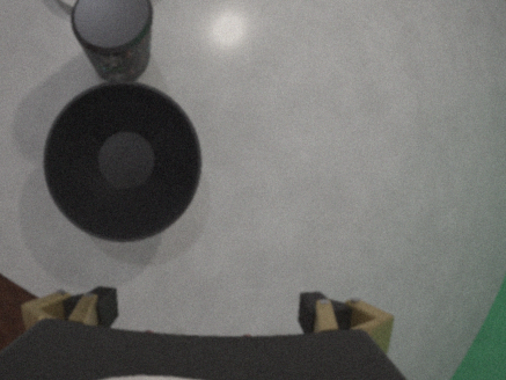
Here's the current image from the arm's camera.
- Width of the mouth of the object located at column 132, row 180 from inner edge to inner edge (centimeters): 13.7 centimetres
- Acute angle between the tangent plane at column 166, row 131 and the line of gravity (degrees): 40 degrees
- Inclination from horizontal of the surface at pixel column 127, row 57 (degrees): 90 degrees
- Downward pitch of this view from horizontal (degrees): 70 degrees
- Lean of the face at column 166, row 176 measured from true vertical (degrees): 46 degrees
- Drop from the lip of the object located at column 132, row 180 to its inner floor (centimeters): 7.1 centimetres
